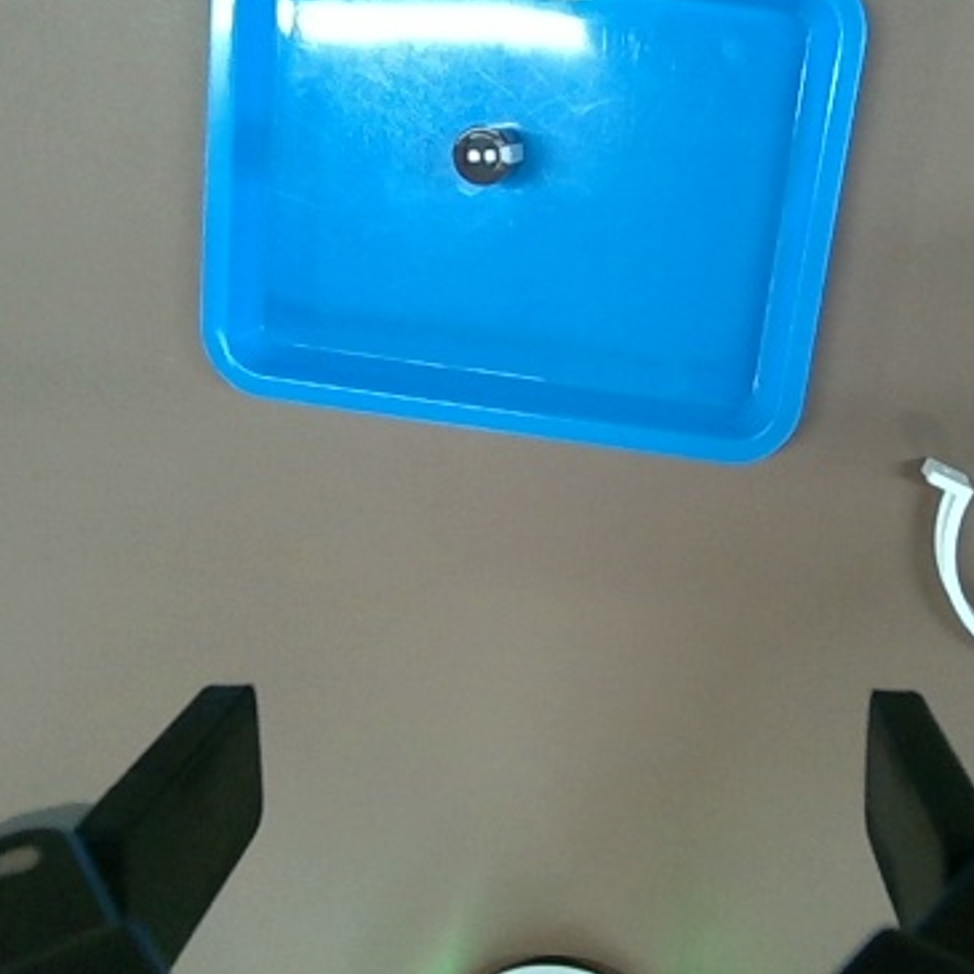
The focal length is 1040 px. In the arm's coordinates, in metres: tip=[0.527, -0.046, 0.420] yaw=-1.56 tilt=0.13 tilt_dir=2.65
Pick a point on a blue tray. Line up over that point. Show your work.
Blue tray: at (623, 292)
Where the gripper would land: (655, 318)
Error right in the picture ≈ -0.018 m
Error up in the picture ≈ 0.015 m
Picture right, in the arm's axes = (cos(yaw), sin(yaw)) = (cos(-1.56), sin(-1.56)) = (0.011, -1.000)
Picture up, in the arm's axes = (-sin(yaw), cos(yaw)) = (1.000, 0.011)
Move = error right × picture right + error up × picture up = -0.018 × (0.011, -1.000) + 0.015 × (1.000, 0.011) = (0.015, 0.018) m
Target = tip + move = (0.527, -0.046) + (0.015, 0.018) = (0.542, -0.028) m
Distance to move = √(0.015² + 0.018²) = 0.023 m
Already lined up (within 0.02 m)? 0.023 ≥ 0.02, so no
